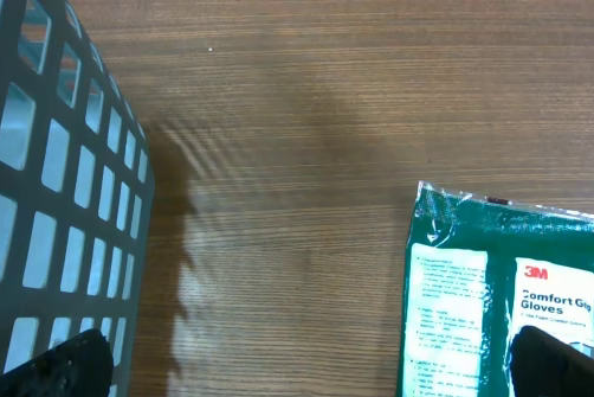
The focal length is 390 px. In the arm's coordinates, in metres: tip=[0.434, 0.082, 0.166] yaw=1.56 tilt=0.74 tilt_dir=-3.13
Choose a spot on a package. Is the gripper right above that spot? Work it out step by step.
Package: at (502, 274)
Going straight down, the gripper lands at: (315, 336)
Error right in the image ~ 0.127 m
Error up in the image ~ 0.041 m
Image right, in the arm's axes = (cos(yaw), sin(yaw)) = (cos(1.56), sin(1.56)) = (0.011, 1.000)
Image up, in the arm's axes = (-sin(yaw), cos(yaw)) = (-1.000, 0.011)
Move = error right * image right + error up * image up = 0.127 * (0.011, 1.000) + 0.041 * (-1.000, 0.011) = (-0.040, 0.127) m
Target = tip + move = (0.434, 0.082) + (-0.040, 0.127) = (0.394, 0.209) m
Length of the move = sqrt((-0.040)**2 + 0.127**2) = 0.133 m
Lined up (within 0.02 m)? 0.133 >= 0.02, so no
